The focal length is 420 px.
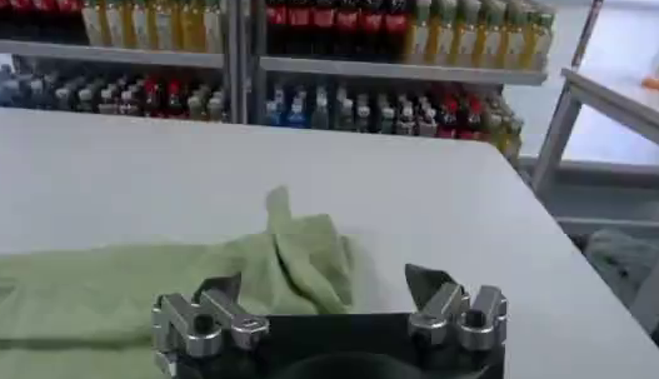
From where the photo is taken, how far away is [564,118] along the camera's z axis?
117.5 centimetres

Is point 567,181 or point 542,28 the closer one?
point 542,28

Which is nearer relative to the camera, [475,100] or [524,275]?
[524,275]

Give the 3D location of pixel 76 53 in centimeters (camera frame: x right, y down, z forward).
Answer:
(-77.3, -41.6, 123.5)

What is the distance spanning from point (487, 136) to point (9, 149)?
1.279 meters

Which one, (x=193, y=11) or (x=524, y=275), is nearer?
(x=524, y=275)

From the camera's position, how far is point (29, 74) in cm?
139.1

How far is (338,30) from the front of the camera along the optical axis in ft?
4.109

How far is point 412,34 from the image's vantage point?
1.250m

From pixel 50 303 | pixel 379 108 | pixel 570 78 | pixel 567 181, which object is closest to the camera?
pixel 50 303

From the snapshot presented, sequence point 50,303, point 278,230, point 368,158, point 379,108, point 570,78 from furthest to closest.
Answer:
point 379,108
point 570,78
point 368,158
point 278,230
point 50,303

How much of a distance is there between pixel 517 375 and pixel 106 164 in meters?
0.476

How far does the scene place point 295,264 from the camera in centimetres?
32.9

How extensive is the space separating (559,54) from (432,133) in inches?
31.61

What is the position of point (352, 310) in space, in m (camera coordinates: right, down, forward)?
(0.017, 0.094, 0.321)

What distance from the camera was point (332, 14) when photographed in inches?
48.35

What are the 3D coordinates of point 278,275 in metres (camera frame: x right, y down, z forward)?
(-0.041, 0.068, 0.326)

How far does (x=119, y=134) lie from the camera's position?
0.568 m

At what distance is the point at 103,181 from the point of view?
1.499ft

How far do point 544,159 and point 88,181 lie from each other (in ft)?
3.948

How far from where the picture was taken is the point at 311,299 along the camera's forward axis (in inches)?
12.21

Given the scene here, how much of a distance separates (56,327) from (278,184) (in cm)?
26.4

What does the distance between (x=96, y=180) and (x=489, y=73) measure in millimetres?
1162
